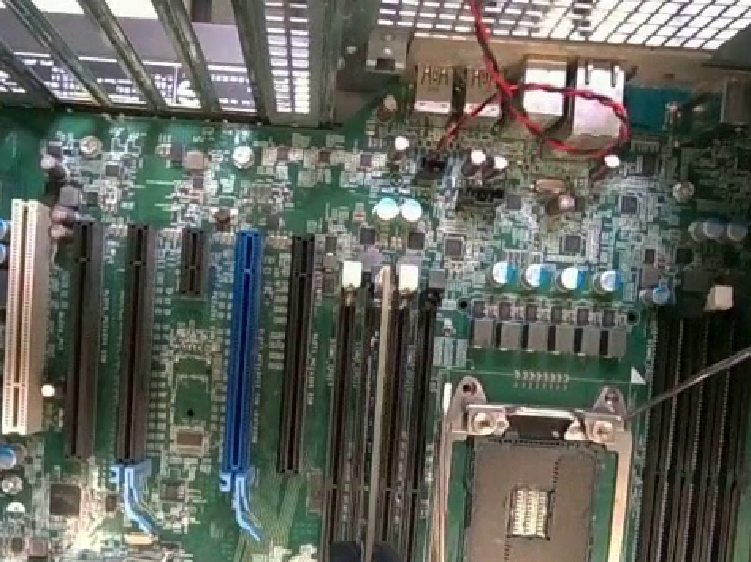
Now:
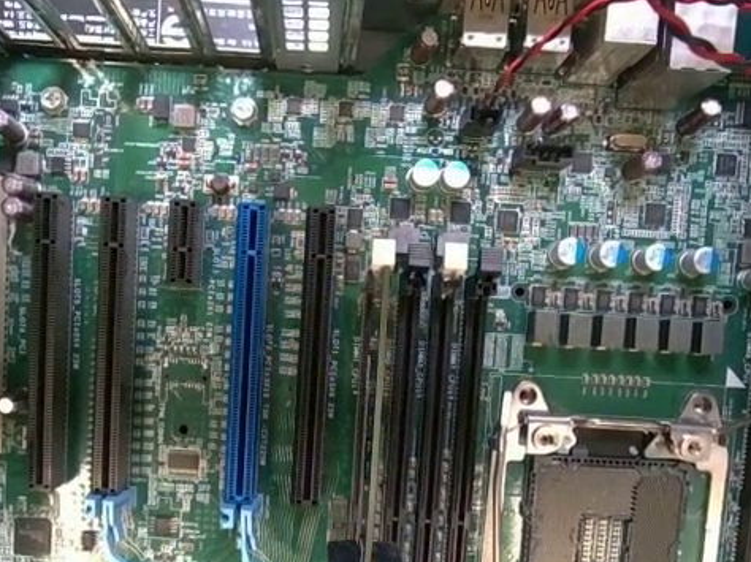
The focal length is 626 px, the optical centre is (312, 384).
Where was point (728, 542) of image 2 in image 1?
[633, 510]
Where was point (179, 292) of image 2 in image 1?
[189, 301]
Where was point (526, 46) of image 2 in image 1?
[465, 112]
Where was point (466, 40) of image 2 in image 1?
[418, 106]
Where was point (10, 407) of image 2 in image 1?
[51, 392]
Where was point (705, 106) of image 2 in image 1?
[607, 160]
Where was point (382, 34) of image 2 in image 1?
[356, 94]
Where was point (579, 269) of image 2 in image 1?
[510, 287]
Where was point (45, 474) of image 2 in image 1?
[78, 446]
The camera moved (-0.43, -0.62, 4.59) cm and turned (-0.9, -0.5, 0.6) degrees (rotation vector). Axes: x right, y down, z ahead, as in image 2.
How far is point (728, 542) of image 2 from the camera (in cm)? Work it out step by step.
Match in image 1: (633, 510)
Lens distortion: small
Without the rotation = (633, 510) rotated by (0.9, 0.5, -0.6) degrees = (640, 497)
Shift in x = 640 - 728 = -88 px
Pixels from centre = 640 - 312 = 328 px
Depth = (focal length × move right - pixels from centre × move ahead) / shift = (626 × (-0.43) - 328 × 4.59) / (-88) = (-269.18 - 1505.52) / (-88) = -1774.7 / (-88) = 20.2 cm
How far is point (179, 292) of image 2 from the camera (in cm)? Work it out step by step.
Match in image 1: (189, 301)
Lens distortion: small
Without the rotation = (189, 301) rotated by (0.9, 0.5, -0.6) degrees = (193, 292)
Shift in x = 193 - 179 = 14 px
Pixels from centre = 193 - 312 = -119 px
Depth = (focal length × move right - pixels from centre × move ahead) / shift = (626 × (-0.43) - (-119) × 4.59) / 14 = (-269.18 - (-546.21)) / 14 = 277.03 / 14 = 19.8 cm
